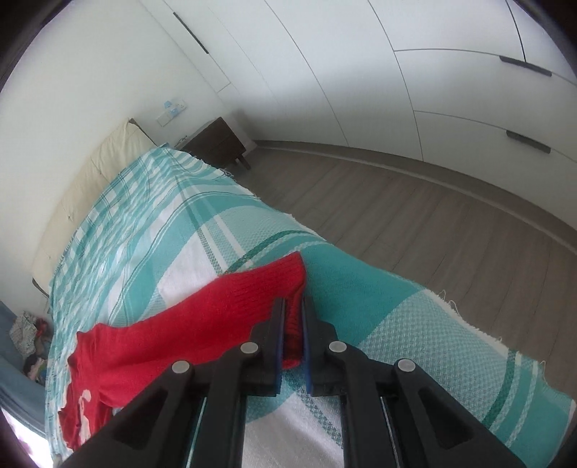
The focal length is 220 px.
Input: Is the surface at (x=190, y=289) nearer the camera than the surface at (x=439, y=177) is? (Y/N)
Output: Y
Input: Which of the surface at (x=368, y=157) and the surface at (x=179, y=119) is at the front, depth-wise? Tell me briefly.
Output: Should be the surface at (x=368, y=157).
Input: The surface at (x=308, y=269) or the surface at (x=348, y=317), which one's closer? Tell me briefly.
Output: The surface at (x=348, y=317) is the nearer one.
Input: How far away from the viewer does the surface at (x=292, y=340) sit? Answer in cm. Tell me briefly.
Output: About 9.6 centimetres from the camera.
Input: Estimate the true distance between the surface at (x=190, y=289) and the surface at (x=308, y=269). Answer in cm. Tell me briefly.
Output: Straight line: 10.8 centimetres.
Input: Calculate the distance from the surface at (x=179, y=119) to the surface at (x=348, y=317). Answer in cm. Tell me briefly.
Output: Around 189.7 centimetres.
